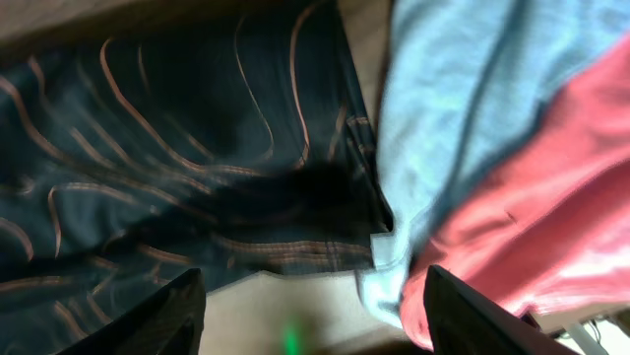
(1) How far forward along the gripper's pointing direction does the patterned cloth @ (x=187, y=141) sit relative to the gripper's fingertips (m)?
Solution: Roughly 0.054 m.
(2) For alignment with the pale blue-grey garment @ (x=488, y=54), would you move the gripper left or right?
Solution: Right.
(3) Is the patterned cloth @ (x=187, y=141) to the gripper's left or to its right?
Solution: Left.
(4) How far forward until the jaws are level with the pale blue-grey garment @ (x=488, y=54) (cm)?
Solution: Roughly 6.6 cm.
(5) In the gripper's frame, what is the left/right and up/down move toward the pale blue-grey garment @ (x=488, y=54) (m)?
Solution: Right 0.071 m, up 0.062 m.
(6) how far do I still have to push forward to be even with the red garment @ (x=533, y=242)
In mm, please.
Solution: Roughly 79 mm.
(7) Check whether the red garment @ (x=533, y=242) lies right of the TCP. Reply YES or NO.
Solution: YES.
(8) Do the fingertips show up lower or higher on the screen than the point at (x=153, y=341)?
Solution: Higher.
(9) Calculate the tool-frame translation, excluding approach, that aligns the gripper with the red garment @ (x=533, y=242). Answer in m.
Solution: Right 0.127 m, down 0.039 m.
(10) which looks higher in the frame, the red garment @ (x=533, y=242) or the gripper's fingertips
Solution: The red garment @ (x=533, y=242).
